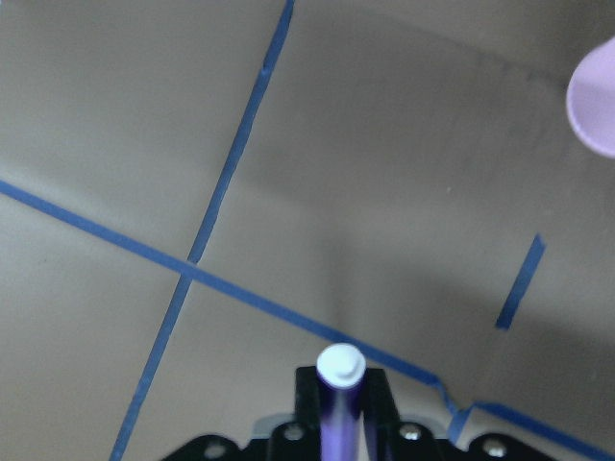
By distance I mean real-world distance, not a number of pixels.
distance from point 464,110 to point 223,106 is roughly 18.5 cm
From the lens, point 115,152 is about 36.5 cm away.
The picture puts point 332,138 at a depth of 34.3 cm.
The camera sees point 339,310 at a depth of 34.5 cm.
Relative to the camera, point 223,106 sits at a depth of 35.3 cm.
In this image, the depth of point 296,226 is roughly 34.8 cm.
